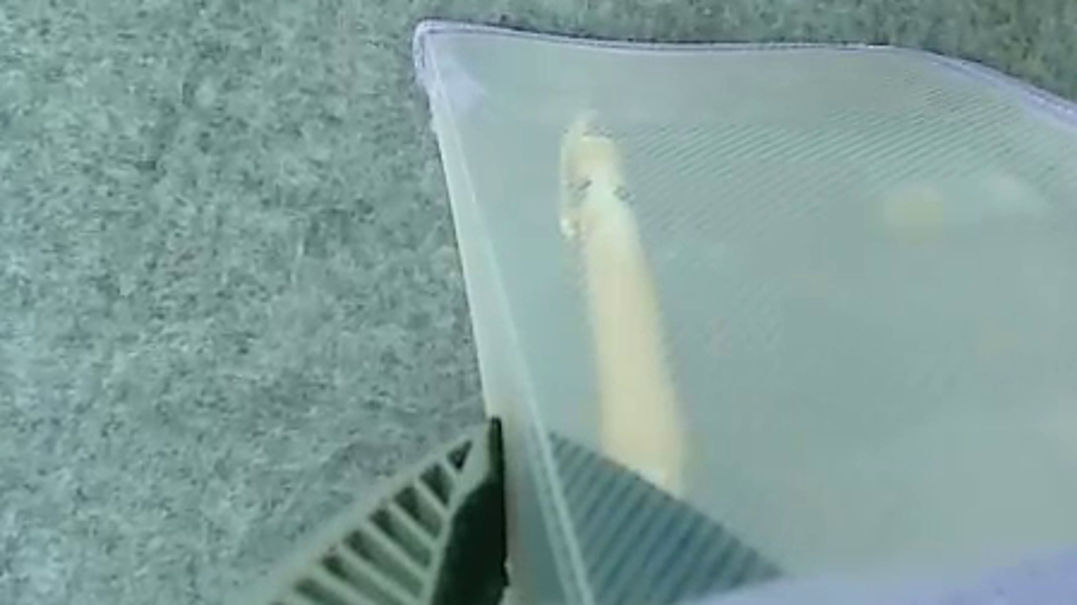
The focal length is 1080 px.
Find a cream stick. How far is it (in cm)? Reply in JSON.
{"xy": [624, 303], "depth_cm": 17.9}
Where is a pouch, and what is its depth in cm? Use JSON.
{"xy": [910, 327], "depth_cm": 18.5}
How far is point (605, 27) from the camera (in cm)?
26.2
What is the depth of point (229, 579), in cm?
25.5
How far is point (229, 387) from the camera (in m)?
0.252
